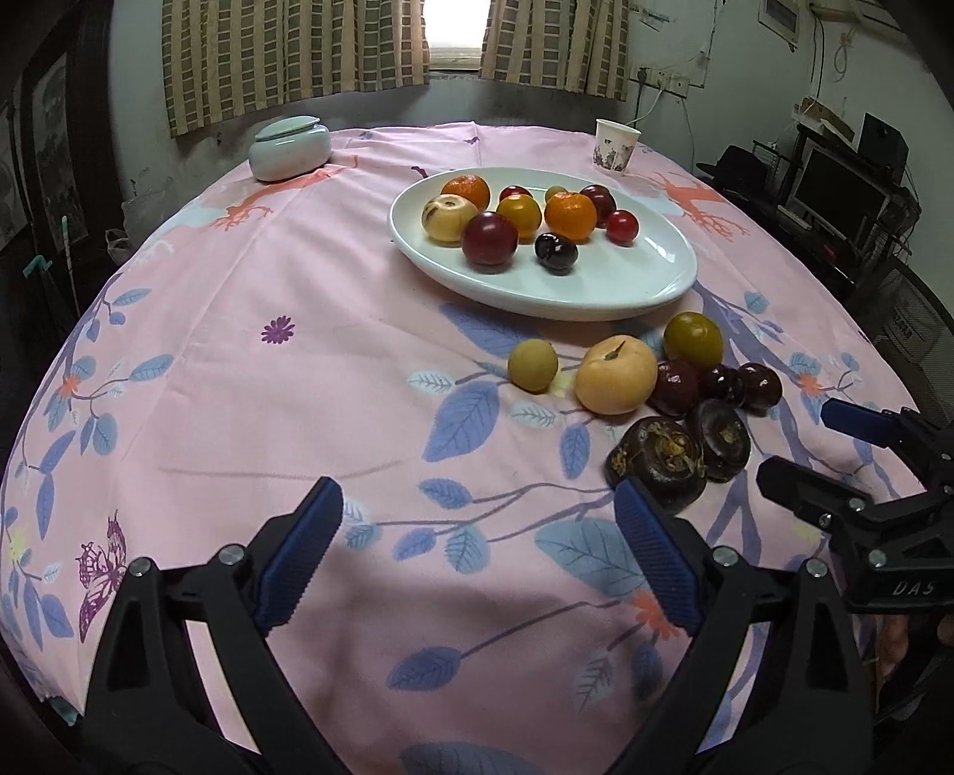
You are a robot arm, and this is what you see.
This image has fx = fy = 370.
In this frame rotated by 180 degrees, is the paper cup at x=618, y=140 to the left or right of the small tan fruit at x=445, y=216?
left
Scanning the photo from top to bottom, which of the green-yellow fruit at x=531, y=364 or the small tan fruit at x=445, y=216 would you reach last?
the green-yellow fruit
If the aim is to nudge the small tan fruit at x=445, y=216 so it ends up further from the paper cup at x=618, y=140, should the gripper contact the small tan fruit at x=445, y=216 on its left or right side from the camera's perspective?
right
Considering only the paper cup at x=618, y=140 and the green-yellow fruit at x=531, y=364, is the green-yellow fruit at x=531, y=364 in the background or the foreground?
the foreground
